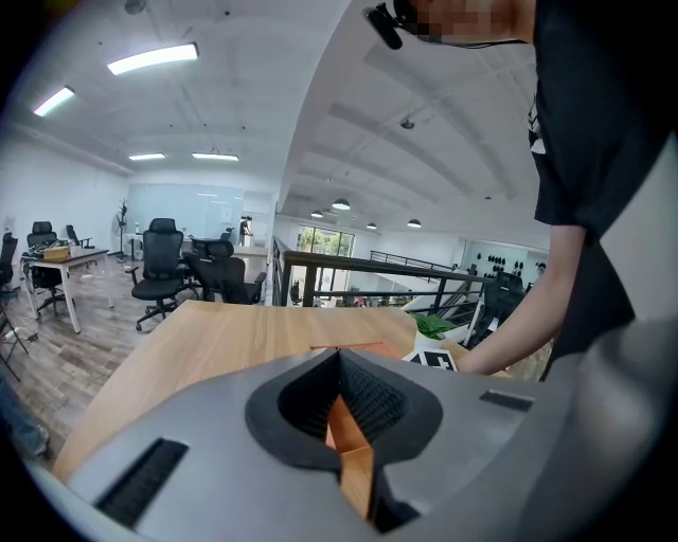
What is the true 3D distance from the point at (397, 201) to the point at (226, 213)? A rough figure will do. Tell me briefly.
Roughly 6.4 m in a straight line.
the depth at the point at (468, 190)? A rough figure will do. Tell me briefly.
4.3 m or so.
depth from camera for the point at (397, 201)
A rough figure will do. Tell me briefly.
Depth: 6.2 m.
How far is the point at (226, 213) from where the picture was taken? A rough figure will do. Tell me briefly.
Somewhere near 4.2 m.
How far away from the viewer does the point at (321, 242) sit? A rough figure will do. Answer in a sentence.
The camera is 6.9 m from the point at (321, 242).
Does the camera see the point at (430, 232) at a greater distance than the point at (211, 234)? (Y/N)
Y
What's the camera's distance to the point at (353, 342)? A rough figure will do. Answer in a sentence.
The point at (353, 342) sits about 0.6 m away.
I want to know how far the point at (468, 190) is from the point at (430, 232). A rough figure will do. Tell me briefly.
Best guess: 2.4 m.
